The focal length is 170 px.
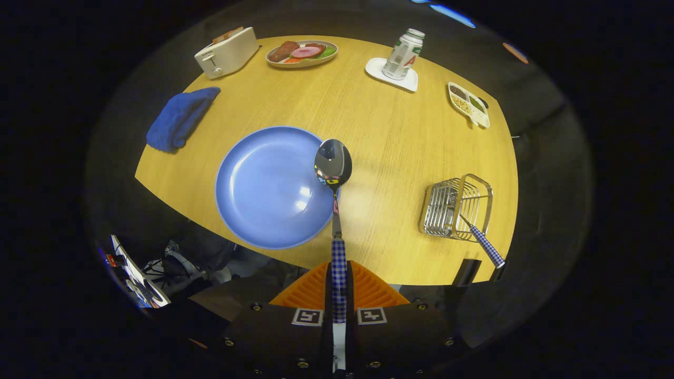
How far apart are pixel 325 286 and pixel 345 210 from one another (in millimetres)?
175

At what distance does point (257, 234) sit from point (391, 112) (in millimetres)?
354

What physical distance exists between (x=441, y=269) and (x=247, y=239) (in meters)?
0.356

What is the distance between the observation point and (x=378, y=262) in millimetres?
264

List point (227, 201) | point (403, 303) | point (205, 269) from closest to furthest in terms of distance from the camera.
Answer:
point (403, 303), point (227, 201), point (205, 269)

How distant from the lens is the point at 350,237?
0.871 feet

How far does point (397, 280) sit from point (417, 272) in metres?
0.042

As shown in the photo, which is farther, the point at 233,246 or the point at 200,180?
the point at 233,246

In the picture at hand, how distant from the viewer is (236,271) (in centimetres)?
87.3

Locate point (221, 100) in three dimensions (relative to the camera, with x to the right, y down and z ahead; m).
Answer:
(-0.289, -0.267, 0.275)

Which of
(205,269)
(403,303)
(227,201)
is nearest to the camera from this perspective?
(403,303)

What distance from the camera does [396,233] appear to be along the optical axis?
0.272 metres

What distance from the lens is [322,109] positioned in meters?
0.289

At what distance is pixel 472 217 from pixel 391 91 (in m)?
0.365

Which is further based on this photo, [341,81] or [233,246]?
[233,246]

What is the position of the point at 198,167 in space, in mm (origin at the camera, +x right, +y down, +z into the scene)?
(-285, -66, 252)

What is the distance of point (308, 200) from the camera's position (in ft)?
0.856

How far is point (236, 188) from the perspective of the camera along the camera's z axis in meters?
0.250

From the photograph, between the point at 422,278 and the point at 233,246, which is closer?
the point at 422,278

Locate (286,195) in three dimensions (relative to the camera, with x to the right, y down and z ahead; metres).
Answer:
(-0.086, -0.003, 0.260)

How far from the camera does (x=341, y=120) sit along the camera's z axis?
0.289 m

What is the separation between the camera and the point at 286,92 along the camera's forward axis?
0.289 m

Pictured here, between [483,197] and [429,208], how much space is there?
0.606 ft
